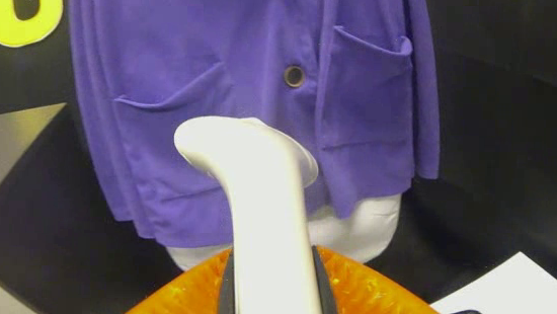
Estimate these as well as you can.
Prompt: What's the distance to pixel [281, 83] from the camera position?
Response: From the lens, pixel [281, 83] is about 0.315 meters away.

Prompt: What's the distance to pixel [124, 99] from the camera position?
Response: From the lens, pixel [124, 99] is about 0.305 meters away.

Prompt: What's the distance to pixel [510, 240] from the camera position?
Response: From the lens, pixel [510, 240] is about 0.661 meters away.

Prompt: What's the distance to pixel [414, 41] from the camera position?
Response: From the lens, pixel [414, 41] is about 0.337 meters away.

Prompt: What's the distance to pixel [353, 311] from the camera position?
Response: From the lens, pixel [353, 311] is about 0.091 meters away.

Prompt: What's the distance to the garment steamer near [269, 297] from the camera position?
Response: From the lens, the garment steamer near [269, 297] is about 0.098 meters away.

